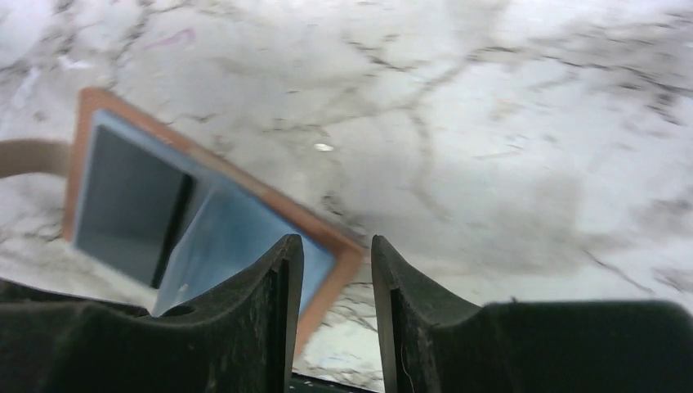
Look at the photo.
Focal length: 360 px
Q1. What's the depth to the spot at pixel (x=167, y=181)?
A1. 185 millimeters

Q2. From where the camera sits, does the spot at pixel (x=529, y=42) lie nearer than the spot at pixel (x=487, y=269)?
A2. yes

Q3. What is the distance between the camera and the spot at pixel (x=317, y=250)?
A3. 184 millimeters

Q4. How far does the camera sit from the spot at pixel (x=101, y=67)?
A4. 170 millimeters

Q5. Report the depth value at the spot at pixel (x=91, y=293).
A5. 237 millimeters

